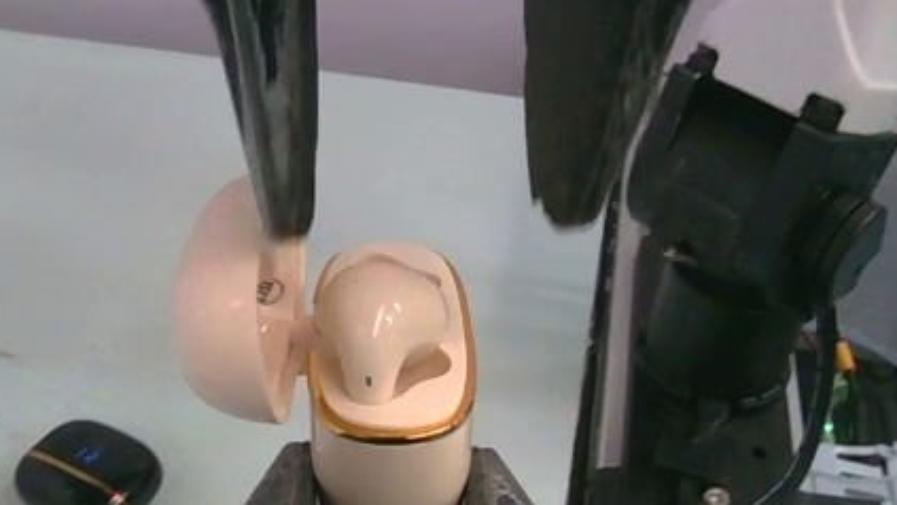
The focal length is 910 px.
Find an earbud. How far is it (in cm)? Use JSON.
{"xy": [380, 302], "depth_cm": 11.8}
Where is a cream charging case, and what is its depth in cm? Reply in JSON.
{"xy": [255, 342], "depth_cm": 11.0}
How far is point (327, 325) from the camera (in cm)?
12.0
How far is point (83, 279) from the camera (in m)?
0.473
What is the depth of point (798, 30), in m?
0.297
